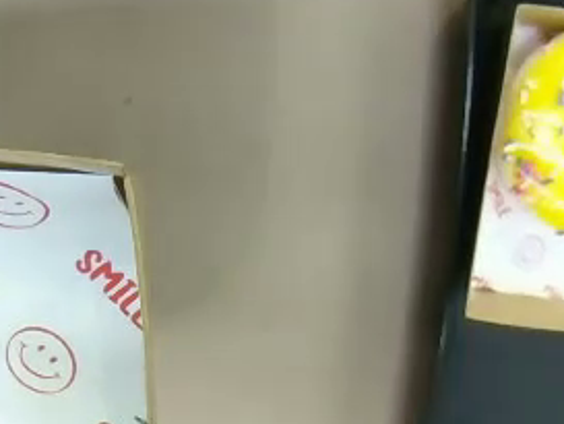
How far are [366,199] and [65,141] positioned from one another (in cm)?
14.6

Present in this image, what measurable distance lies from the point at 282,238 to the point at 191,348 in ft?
0.239

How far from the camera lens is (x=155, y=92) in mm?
336

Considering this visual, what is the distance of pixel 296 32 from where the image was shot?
337 millimetres

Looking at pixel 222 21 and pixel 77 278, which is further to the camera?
pixel 222 21

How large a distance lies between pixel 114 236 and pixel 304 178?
8.72 inches

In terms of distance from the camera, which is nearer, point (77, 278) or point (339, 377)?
point (77, 278)

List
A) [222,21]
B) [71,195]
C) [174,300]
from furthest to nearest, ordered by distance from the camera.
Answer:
[174,300] → [222,21] → [71,195]

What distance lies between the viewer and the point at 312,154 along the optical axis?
13.91 inches

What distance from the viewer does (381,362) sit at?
389mm

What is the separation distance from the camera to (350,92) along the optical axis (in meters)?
0.348

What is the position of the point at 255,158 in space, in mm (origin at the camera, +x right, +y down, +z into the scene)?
(-12, -25, 350)

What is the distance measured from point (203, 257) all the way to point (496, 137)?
0.149m

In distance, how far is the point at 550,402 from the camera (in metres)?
0.404

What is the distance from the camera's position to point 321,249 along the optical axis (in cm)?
36.7

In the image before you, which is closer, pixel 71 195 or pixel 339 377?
pixel 71 195

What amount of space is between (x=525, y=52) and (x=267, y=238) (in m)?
0.150

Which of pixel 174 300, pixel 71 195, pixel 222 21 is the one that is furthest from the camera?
pixel 174 300

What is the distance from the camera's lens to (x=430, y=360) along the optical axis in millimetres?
392

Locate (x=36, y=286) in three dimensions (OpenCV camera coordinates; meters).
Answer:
(-0.049, 0.015, 0.144)

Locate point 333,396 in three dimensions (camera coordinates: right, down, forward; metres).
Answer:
(0.029, 0.097, 0.390)

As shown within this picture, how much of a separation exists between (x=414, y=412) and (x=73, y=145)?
0.230 metres

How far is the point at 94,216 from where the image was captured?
138 millimetres
